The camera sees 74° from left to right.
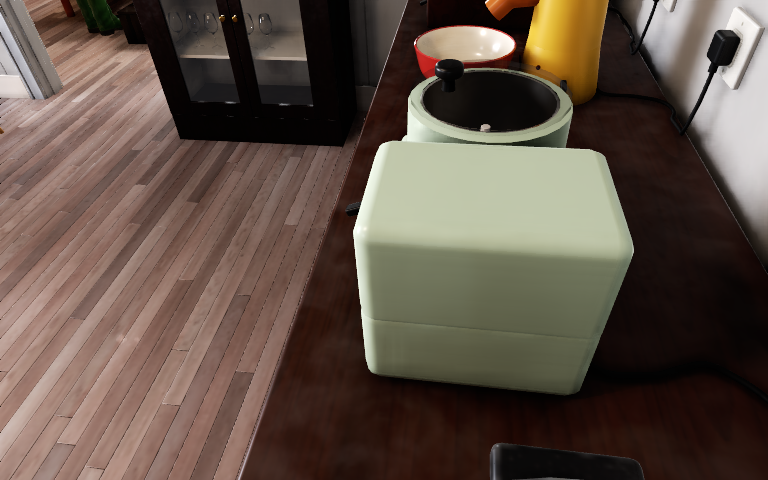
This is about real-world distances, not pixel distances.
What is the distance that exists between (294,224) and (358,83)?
990 mm

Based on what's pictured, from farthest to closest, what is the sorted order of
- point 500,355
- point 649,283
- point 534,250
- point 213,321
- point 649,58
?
point 213,321, point 649,58, point 649,283, point 500,355, point 534,250

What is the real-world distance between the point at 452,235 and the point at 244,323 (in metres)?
1.418

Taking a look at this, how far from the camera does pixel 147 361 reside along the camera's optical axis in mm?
1556

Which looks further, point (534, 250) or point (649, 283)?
point (649, 283)

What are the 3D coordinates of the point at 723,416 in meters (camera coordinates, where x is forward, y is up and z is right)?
(0.447, -0.155, 0.298)

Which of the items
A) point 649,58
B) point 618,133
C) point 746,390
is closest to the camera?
point 746,390

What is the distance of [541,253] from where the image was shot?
1.154ft

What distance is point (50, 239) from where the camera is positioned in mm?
2011

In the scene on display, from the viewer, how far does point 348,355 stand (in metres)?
0.509

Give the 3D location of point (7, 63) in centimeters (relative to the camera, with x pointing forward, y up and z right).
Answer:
(286.0, 99.1, -211.4)

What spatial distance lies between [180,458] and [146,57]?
115.55 inches

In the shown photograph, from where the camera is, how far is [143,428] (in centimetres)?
139.2

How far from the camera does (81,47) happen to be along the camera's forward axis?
3.583m

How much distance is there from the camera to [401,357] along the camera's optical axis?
1.486 ft

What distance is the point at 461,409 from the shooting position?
461mm

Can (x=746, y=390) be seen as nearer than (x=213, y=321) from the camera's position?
Yes

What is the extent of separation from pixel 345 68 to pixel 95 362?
1600mm

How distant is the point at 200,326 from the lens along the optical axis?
5.420 ft

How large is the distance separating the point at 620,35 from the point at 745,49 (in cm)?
49.6

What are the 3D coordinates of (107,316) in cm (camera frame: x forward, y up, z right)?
(169.8, -25.5, -92.2)

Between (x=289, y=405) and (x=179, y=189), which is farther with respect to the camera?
(x=179, y=189)

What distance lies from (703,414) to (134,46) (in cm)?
400.8
